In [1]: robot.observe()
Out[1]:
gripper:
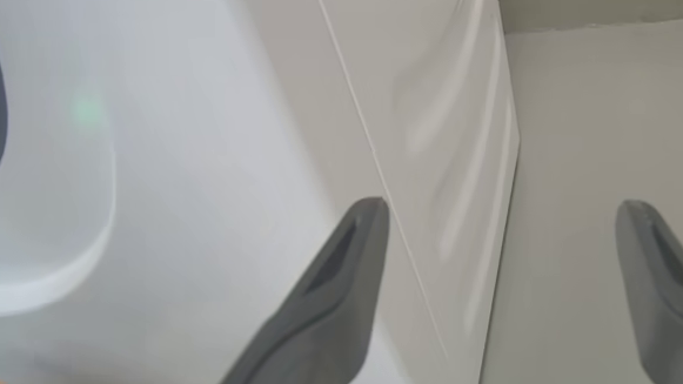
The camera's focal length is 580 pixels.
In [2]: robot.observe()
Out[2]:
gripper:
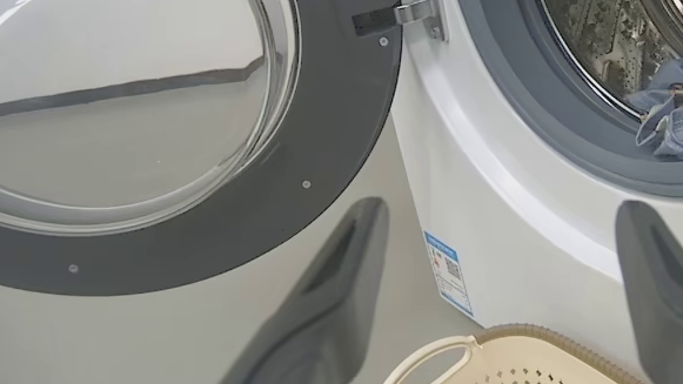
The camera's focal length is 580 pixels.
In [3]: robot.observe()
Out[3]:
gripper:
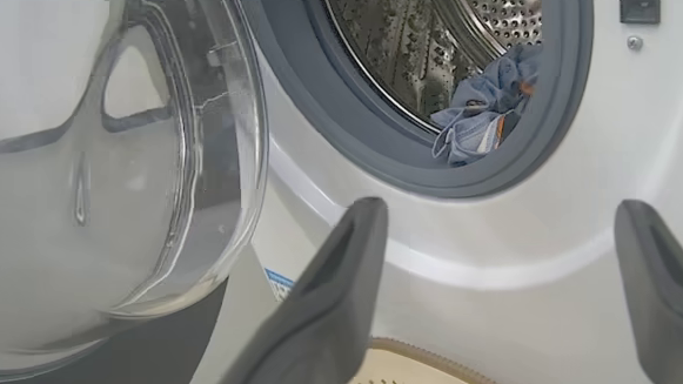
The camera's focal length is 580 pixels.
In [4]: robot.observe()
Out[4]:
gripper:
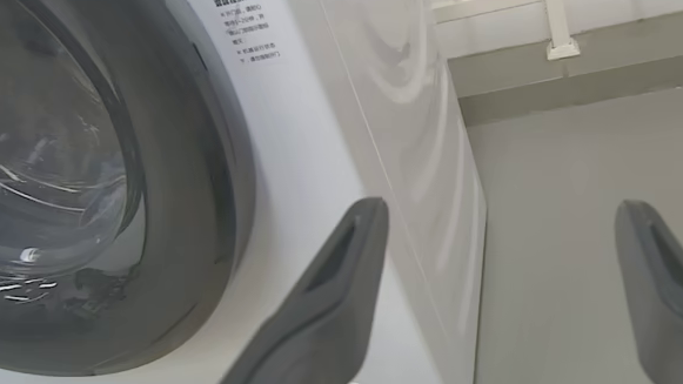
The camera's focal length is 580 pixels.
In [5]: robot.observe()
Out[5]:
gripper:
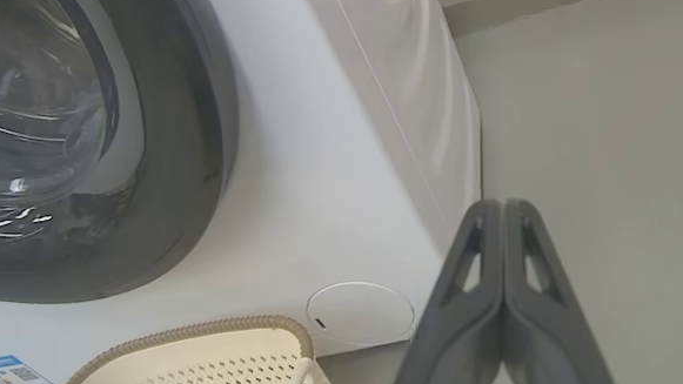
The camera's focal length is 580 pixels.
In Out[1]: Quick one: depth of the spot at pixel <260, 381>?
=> 6.9cm.
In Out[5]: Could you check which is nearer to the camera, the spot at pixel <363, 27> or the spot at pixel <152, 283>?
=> The spot at pixel <363, 27>.
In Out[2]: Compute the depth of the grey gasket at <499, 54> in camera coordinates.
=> 44.3cm.
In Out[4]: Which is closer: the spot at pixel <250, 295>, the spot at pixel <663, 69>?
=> The spot at pixel <250, 295>.
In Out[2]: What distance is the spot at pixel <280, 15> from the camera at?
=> 43.8cm.
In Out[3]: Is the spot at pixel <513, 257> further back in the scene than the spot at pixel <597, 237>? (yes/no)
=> Yes.
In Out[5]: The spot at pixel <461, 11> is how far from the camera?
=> 100.8cm.
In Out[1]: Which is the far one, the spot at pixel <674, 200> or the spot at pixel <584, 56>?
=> The spot at pixel <584, 56>.
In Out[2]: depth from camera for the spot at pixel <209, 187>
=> 51.2cm.
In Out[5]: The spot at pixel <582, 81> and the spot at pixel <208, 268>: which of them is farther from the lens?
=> The spot at pixel <582, 81>.
